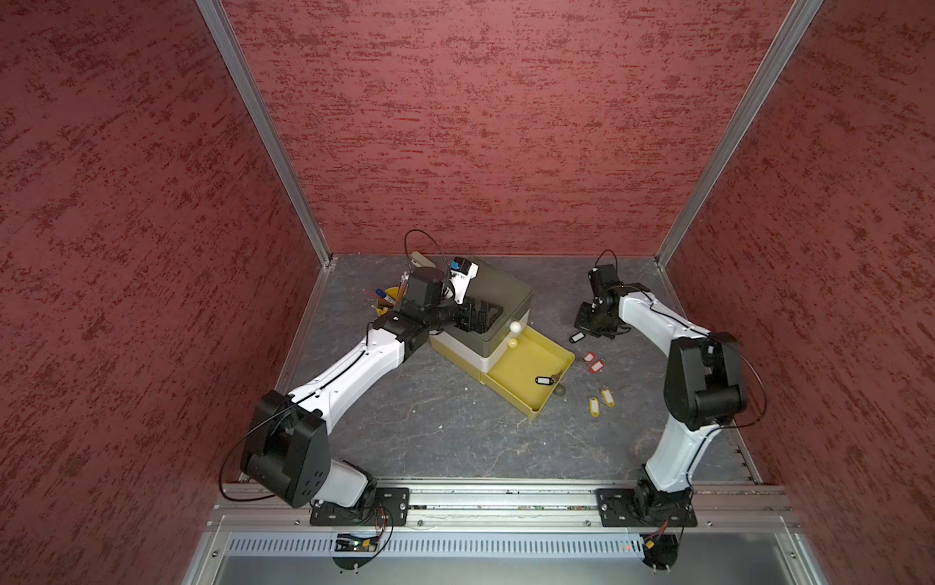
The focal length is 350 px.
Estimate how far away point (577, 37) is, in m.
0.76
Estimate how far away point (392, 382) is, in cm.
94.0
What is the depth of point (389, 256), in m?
1.23
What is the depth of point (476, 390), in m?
0.93
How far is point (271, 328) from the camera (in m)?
0.96
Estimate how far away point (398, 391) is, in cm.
92.5
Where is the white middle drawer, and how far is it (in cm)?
(458, 345), 84.7 cm
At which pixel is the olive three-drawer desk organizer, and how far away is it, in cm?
(476, 353), 82.8 cm
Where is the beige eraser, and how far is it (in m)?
(417, 259), 1.184 m
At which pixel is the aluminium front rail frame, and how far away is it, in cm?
(446, 519), 74.4 cm
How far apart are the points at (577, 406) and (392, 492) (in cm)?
48.1
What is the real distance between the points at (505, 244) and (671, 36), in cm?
69.0
